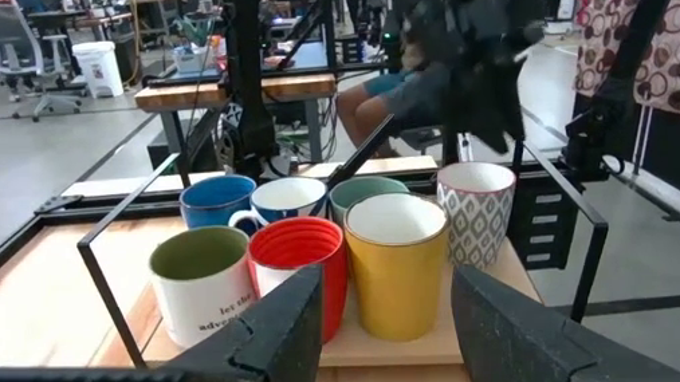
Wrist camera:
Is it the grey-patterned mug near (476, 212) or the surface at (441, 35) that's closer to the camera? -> the surface at (441, 35)
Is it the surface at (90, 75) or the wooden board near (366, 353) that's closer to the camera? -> the wooden board near (366, 353)
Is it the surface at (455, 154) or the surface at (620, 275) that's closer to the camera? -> the surface at (455, 154)
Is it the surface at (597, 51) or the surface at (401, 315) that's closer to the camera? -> the surface at (401, 315)
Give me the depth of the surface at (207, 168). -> 2333 mm
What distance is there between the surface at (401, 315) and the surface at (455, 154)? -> 418 mm
